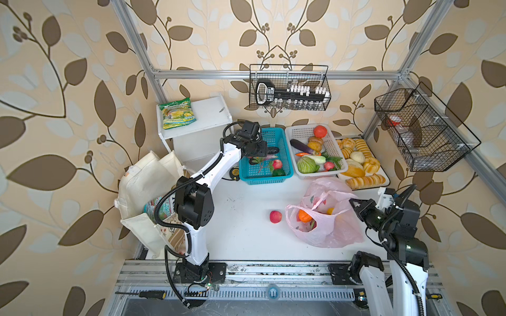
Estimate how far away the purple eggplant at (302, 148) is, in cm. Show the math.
True size: about 17.9 cm
Opposite edges: (289, 140), (315, 155)
Size in the image = sqrt((315 - 289)^2 + (155 - 140)^2) = 30 px
Focal length: about 190 px
Distance from the camera = focal length * true size / size in the image = 190 * 17.9 / 30 = 113.4 cm
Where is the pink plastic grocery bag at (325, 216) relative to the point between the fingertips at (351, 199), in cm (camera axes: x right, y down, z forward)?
-10.8, 5.5, -3.8
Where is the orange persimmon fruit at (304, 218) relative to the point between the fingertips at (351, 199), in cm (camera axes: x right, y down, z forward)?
-15.1, 10.7, 10.4
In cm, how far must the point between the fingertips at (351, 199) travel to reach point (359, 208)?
10.6
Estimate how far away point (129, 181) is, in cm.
74.9
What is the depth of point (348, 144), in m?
1.14
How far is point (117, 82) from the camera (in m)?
0.73
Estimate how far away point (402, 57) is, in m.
0.88
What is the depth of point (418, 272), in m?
0.45
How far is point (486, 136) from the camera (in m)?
0.59
